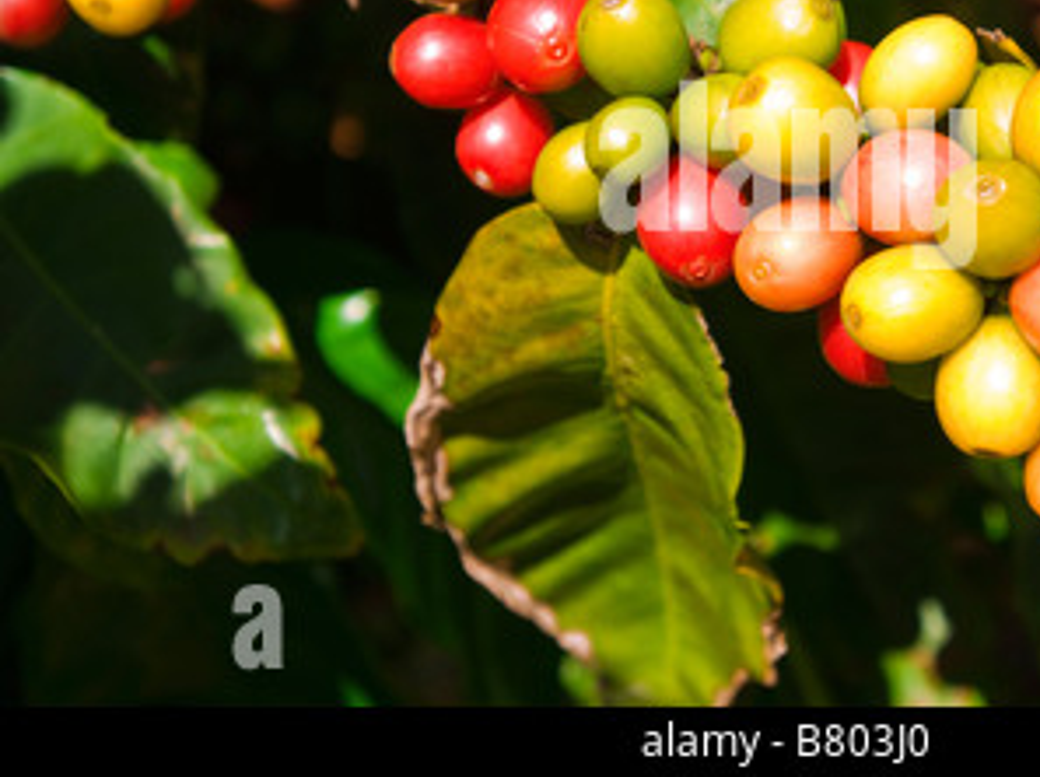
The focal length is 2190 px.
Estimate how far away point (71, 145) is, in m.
0.296
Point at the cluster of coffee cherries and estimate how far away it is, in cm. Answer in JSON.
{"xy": [1013, 260], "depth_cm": 22.5}
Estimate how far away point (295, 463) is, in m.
0.288
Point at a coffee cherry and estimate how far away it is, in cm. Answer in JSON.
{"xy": [996, 393], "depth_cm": 22.8}
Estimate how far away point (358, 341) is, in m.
0.349
